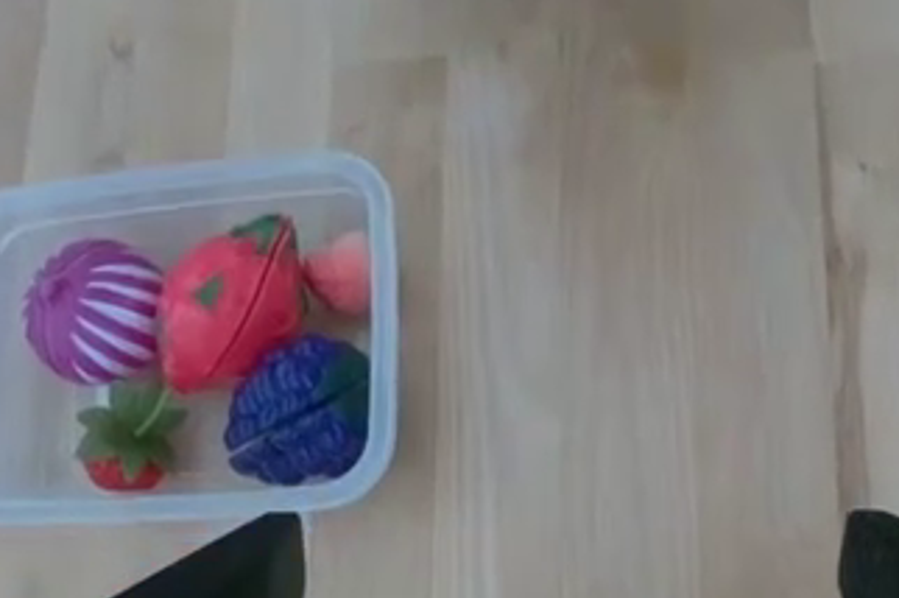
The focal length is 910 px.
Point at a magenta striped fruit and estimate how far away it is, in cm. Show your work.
Location: (93, 311)
Edges: (92, 238), (92, 384)
Apparent span = 384 - 238 = 146 px
Real span ≈ 5.3 cm
Distance from the camera = focal length * real span / apparent span = 910 * 5.3 / 146 = 33.0 cm
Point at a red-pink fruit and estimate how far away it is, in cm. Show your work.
Location: (233, 303)
Edges: (161, 328), (307, 282)
Apparent span = sqrt((307 - 161)^2 + (328 - 282)^2) = 153 px
Real span ≈ 5.2 cm
Distance from the camera = focal length * real span / apparent span = 910 * 5.2 / 153 = 30.9 cm
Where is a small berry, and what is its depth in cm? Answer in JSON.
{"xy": [124, 437], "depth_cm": 32.4}
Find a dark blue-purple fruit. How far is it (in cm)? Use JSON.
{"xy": [297, 409], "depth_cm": 29.6}
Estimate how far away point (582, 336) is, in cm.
33.1
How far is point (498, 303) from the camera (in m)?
0.339
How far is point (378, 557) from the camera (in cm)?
32.9
